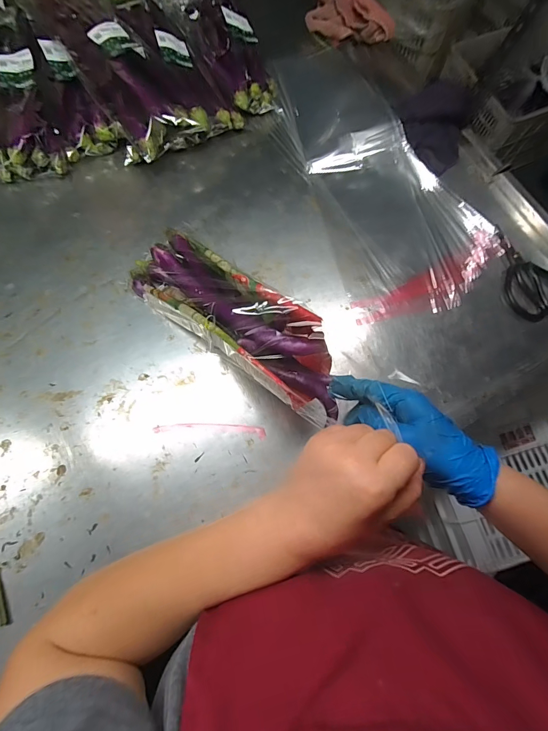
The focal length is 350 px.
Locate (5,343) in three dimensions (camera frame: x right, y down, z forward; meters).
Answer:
(-0.416, -0.033, 0.535)

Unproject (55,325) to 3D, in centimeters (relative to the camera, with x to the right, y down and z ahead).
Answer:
(-34.5, -6.3, 54.5)

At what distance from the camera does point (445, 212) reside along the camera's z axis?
630 millimetres

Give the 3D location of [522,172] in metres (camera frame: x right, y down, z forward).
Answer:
(1.059, -0.823, 1.473)

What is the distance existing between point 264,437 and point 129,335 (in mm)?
266

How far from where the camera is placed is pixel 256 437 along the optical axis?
51.1cm

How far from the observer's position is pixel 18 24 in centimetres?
64.4

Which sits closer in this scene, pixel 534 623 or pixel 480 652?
pixel 480 652

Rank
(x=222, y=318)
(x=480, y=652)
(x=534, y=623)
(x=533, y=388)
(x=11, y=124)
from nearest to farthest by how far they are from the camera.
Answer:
(x=480, y=652)
(x=534, y=623)
(x=222, y=318)
(x=11, y=124)
(x=533, y=388)

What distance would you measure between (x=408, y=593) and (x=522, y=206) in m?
0.700

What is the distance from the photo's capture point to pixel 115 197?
2.075ft

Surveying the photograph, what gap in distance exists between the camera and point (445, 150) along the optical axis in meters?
0.638

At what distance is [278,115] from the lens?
2.225 feet

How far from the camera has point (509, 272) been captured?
1.957 feet

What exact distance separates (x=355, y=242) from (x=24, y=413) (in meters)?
0.591

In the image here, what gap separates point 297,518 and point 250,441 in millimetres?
275

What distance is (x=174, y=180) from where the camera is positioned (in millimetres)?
645

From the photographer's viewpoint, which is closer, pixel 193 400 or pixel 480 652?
pixel 480 652

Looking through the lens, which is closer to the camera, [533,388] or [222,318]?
[222,318]

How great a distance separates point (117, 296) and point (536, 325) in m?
0.687

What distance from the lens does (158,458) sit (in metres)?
0.495

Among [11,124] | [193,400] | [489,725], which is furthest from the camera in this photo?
[11,124]

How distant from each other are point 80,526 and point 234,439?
235 millimetres
